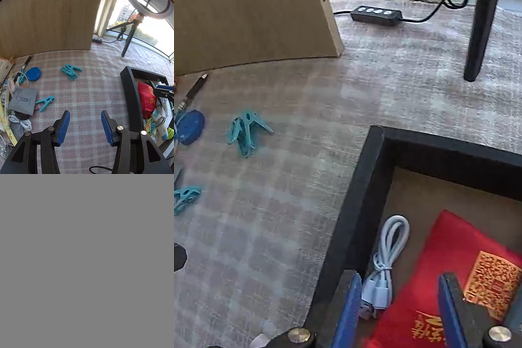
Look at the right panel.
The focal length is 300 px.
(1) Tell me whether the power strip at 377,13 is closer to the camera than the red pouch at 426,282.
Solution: No.
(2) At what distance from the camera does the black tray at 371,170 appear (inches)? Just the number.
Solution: 7.7
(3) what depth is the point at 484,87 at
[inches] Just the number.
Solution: 9.7
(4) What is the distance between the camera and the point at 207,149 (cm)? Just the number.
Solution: 34.8
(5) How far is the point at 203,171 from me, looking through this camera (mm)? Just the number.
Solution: 335
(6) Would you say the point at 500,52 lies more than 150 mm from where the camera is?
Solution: Yes.
